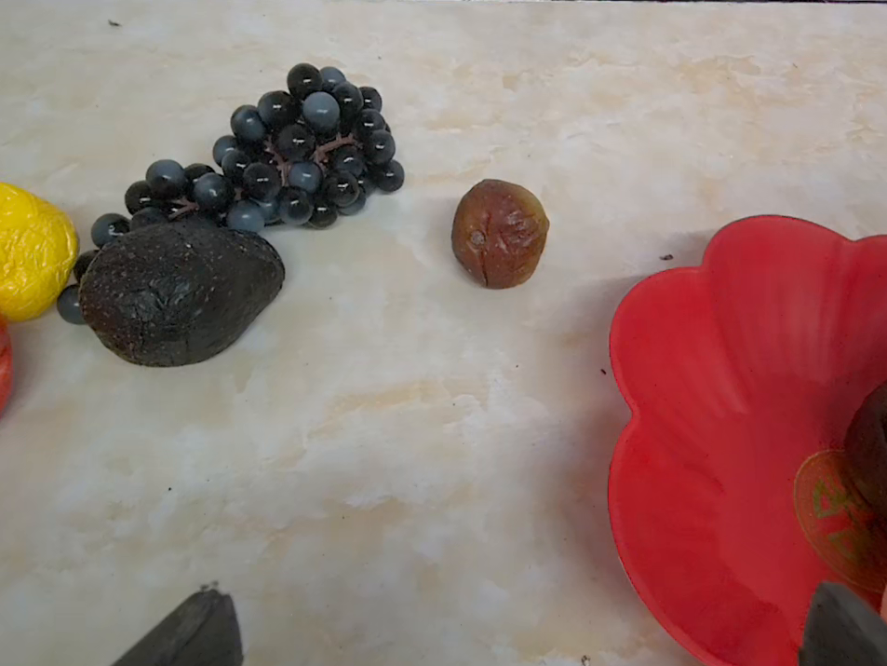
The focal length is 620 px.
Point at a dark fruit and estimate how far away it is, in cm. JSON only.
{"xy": [499, 220], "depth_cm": 30.8}
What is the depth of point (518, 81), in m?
0.462
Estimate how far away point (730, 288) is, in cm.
30.6
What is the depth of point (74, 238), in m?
0.284
